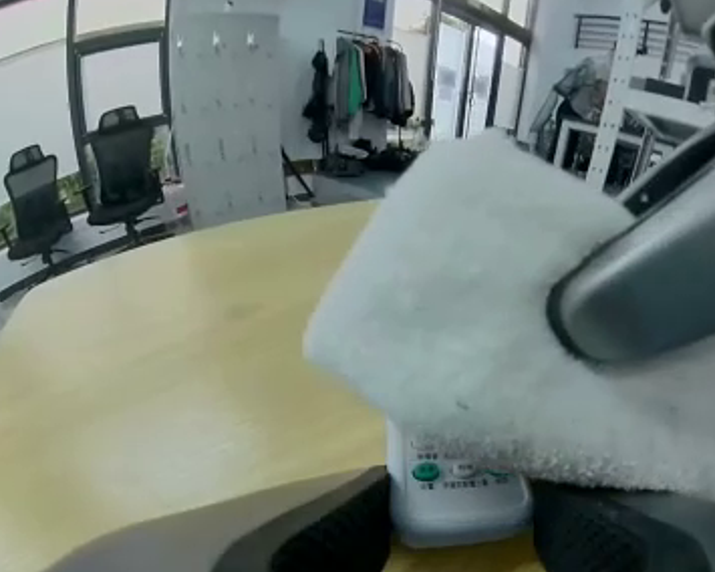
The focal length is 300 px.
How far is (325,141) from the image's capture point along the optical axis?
3193 millimetres

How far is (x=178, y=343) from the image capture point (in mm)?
198

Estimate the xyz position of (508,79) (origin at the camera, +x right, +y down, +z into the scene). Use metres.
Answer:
(2.470, -3.928, 4.637)

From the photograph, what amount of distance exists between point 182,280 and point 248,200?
9.446 feet

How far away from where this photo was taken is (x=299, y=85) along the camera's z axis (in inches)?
116.50

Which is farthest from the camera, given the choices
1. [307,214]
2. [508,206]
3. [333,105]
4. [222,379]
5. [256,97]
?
[333,105]

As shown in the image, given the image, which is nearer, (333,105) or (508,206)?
(508,206)

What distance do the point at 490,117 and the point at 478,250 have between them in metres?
6.053

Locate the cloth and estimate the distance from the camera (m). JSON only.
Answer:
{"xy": [510, 315], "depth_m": 0.074}

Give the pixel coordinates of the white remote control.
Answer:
(458, 496)

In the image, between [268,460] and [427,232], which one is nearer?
[427,232]

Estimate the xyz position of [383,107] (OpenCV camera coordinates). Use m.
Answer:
(0.187, -1.891, 3.078)

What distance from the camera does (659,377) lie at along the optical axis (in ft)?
0.194

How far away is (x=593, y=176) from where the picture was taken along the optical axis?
0.601 meters

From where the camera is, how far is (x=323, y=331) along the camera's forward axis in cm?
9.9

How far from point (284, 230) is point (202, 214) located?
9.090 ft

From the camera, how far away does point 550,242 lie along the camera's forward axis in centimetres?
7.4

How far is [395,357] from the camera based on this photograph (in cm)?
8.8

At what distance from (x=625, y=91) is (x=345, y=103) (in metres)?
2.878
